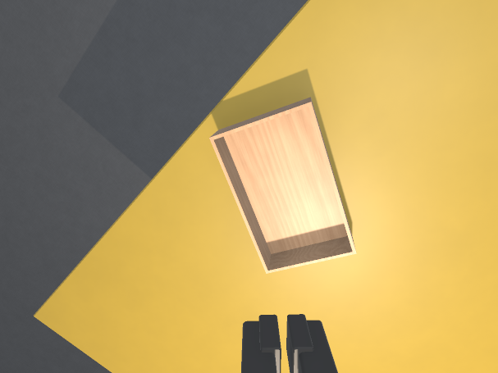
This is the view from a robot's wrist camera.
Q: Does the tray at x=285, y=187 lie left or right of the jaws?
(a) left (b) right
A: (b)
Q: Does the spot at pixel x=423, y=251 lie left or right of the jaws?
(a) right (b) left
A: (a)
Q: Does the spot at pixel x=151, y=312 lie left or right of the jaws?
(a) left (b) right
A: (a)
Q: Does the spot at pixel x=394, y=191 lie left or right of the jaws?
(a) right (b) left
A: (a)
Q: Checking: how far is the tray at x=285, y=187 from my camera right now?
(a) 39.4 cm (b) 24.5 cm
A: (a)
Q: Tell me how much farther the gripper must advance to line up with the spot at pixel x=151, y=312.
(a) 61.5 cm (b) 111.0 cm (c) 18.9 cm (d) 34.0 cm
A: (d)
